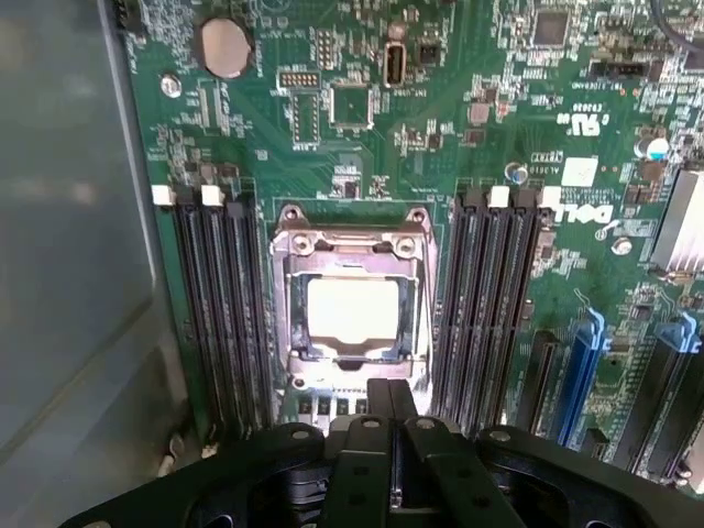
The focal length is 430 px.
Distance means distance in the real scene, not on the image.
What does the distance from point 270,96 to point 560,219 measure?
0.134 m

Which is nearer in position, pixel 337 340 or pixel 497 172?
pixel 497 172

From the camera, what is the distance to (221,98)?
0.569ft

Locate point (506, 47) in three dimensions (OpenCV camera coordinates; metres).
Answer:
(0.058, -0.083, 0.161)

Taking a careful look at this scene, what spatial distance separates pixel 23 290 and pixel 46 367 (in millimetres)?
27

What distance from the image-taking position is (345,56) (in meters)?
0.165

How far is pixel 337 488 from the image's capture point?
3.12 inches

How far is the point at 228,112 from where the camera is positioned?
6.91 inches

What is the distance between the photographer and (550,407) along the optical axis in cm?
23.4

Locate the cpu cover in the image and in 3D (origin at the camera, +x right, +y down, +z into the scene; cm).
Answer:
(413,319), at (3.0, 2.4, 20.8)

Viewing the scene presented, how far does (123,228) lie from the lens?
176mm

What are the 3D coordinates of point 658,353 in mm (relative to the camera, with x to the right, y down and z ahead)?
(152, 42, 212)

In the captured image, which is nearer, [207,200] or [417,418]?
[417,418]

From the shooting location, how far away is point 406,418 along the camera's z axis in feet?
0.385

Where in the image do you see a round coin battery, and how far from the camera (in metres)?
[226,46], 0.161 metres

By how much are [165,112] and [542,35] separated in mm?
150

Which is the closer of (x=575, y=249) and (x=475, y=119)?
(x=475, y=119)

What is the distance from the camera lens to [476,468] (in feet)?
0.278
